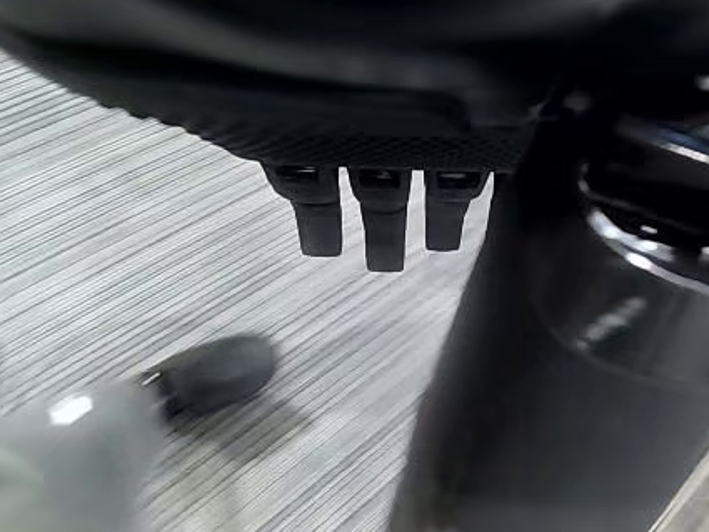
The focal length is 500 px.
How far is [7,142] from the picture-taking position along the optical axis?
573 millimetres

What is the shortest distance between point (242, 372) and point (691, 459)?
52.2cm

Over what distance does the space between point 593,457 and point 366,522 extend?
0.581 metres

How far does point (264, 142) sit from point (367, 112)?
0.022 m

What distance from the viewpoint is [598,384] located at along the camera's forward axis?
0.058m

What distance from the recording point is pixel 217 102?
0.066 meters

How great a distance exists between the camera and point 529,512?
6.6 cm

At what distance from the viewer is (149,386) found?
1.810ft

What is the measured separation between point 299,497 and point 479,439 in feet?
1.814

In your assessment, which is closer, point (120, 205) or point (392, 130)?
point (392, 130)

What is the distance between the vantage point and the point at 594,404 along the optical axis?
5.9 cm

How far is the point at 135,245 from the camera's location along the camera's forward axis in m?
0.578

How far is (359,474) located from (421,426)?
1.788 feet

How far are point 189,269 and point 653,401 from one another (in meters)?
0.567

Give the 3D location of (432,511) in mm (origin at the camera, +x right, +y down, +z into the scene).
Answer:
(12, 37, 76)

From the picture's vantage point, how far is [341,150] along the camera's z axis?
80 mm

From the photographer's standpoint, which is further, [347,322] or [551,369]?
[347,322]

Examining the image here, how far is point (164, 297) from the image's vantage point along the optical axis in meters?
0.574

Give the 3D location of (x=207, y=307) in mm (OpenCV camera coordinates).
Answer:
(-154, 45, 580)

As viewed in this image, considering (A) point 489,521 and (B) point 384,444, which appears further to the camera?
(B) point 384,444

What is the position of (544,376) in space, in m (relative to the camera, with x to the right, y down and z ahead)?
(0.024, 0.014, 0.061)
